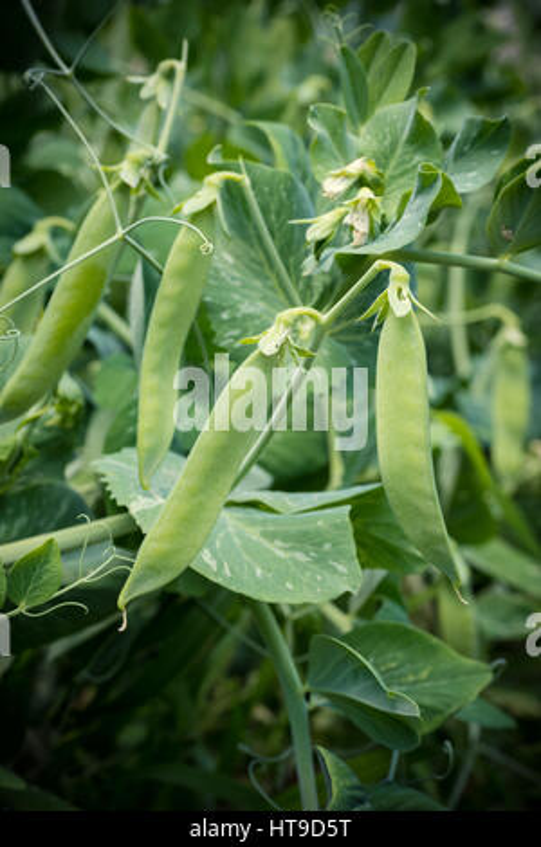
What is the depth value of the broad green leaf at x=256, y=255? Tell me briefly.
Somewhere near 14.5 inches.
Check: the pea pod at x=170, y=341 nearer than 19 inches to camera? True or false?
True.
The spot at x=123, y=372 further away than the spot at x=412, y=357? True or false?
True.
